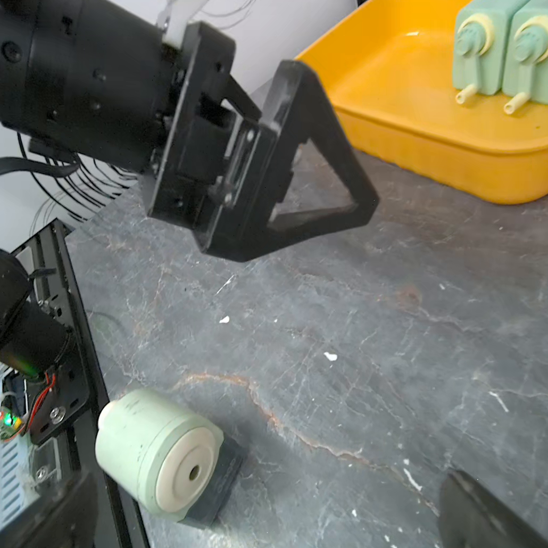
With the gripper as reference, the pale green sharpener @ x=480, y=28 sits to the right.
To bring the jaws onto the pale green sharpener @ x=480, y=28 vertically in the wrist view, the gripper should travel 14.2 centimetres up.
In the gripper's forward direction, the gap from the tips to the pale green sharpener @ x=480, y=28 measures 35.1 centimetres.
